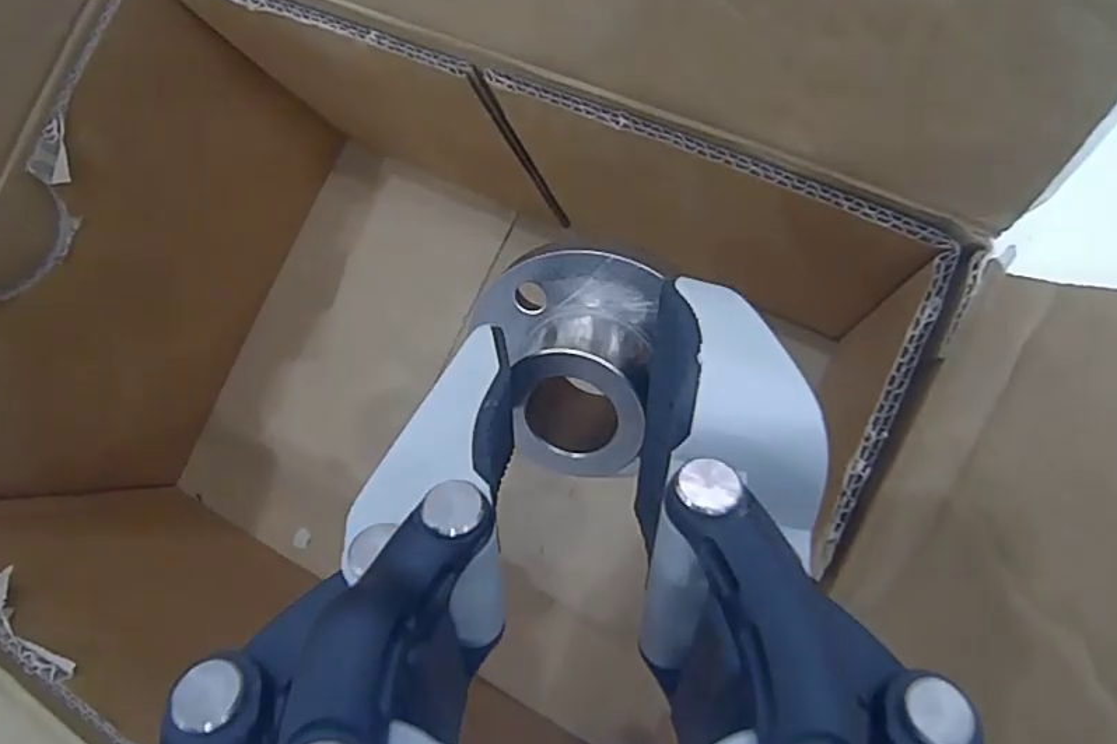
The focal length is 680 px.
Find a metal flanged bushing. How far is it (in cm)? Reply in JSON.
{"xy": [591, 291], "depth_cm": 13.8}
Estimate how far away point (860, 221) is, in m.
0.180
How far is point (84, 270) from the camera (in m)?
0.277
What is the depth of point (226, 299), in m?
0.356
